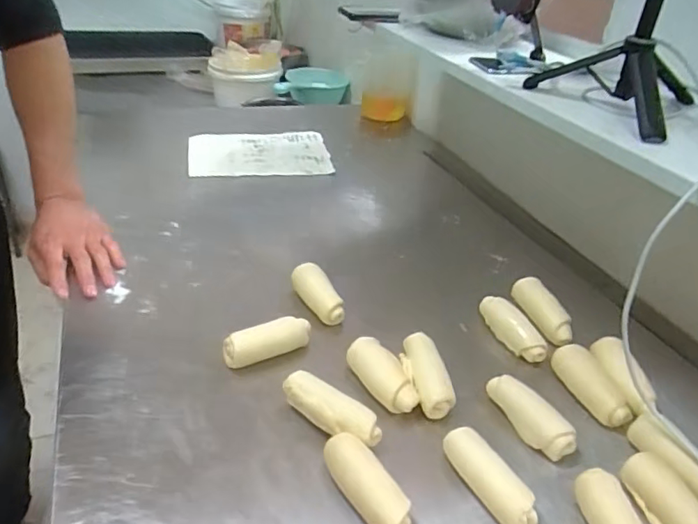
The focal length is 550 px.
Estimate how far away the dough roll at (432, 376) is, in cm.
55.0
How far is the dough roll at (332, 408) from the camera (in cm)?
50.7
